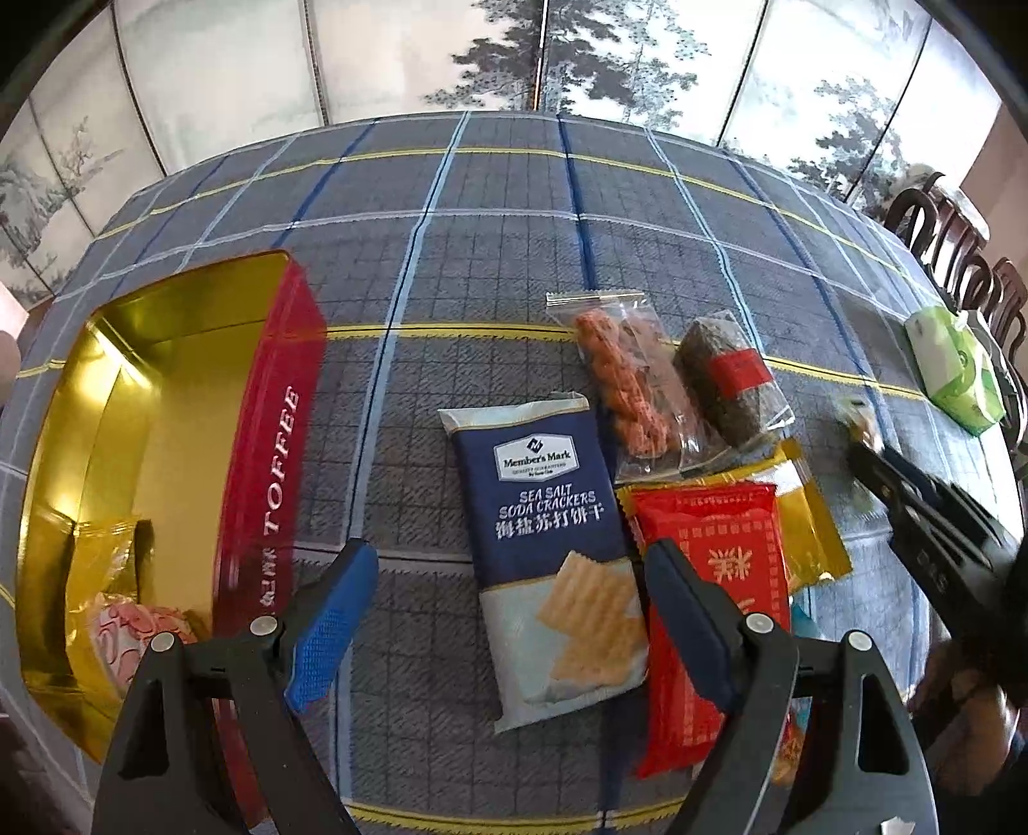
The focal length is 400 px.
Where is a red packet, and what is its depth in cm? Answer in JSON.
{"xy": [726, 532], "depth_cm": 12.3}
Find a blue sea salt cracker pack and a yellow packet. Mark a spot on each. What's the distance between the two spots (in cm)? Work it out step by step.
Blue sea salt cracker pack: at (558, 595), depth ≈ 12.3 cm
Yellow packet: at (811, 546), depth ≈ 12.8 cm
Difference in the image plane ≈ 11.2 cm
Depth difference = 12.8 − 12.3 = 0.5 cm
Distance = √(difference in the image plane² + depth difference²) = √(11.2² + 0.5²) = 11.2 cm
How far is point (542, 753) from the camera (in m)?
0.111
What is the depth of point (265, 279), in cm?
15.5
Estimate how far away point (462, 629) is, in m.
0.131
